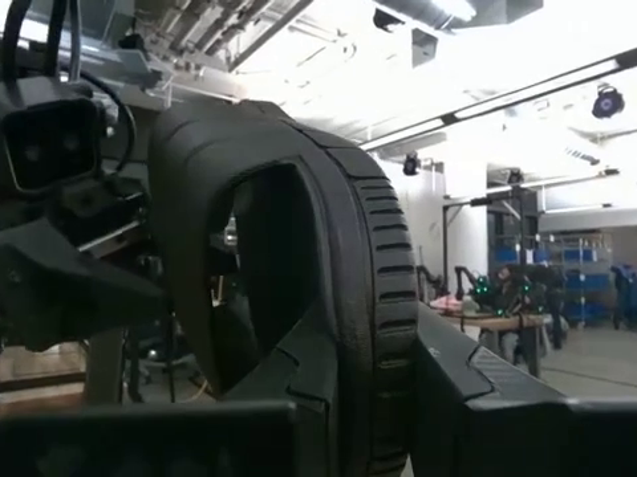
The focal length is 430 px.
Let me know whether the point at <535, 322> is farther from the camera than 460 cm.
no
